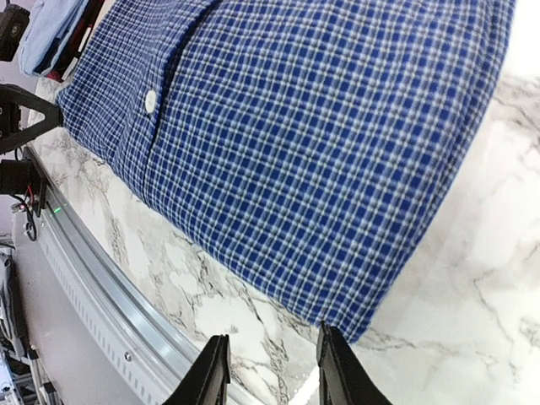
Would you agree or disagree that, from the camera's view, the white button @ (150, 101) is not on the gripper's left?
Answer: Disagree.
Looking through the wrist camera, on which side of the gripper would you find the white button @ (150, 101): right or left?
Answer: Left.
